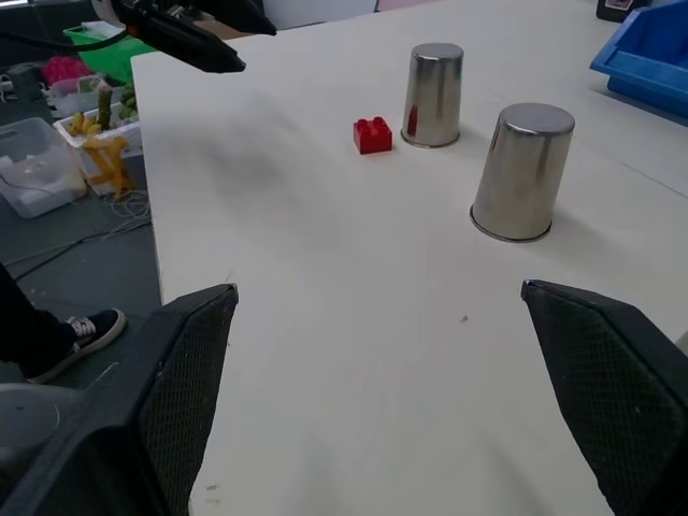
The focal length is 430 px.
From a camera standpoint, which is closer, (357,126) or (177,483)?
(177,483)

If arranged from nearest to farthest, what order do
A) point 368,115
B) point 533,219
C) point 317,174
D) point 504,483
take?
point 504,483, point 533,219, point 317,174, point 368,115

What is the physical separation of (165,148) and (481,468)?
0.391 m

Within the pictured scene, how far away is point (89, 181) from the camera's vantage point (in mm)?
1646

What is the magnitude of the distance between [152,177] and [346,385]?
10.84 inches

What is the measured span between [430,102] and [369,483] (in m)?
0.323

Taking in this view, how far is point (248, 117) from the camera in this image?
1.542ft

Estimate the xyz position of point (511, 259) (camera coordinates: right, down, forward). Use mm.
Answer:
(119, 1, 292)

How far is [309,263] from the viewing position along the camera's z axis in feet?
0.973

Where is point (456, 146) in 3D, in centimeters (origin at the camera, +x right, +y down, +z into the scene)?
(11.4, -10.7, 41.0)

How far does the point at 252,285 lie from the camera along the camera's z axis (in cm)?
28.4

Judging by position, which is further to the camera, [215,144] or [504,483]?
[215,144]

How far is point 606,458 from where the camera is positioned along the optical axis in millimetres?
72

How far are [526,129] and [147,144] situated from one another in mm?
357

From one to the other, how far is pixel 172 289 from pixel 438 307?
0.174 m

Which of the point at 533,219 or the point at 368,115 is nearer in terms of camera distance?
the point at 533,219

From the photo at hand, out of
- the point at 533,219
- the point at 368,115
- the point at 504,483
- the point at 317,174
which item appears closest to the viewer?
the point at 504,483

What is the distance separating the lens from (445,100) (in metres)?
0.388

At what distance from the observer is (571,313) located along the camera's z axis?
8.4 centimetres

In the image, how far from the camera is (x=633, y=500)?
6.5 cm

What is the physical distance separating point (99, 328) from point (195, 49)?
105.2cm

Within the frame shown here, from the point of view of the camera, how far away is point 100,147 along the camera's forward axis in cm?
156.8

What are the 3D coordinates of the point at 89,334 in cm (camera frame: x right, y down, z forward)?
(-66.5, 20.6, 112.3)
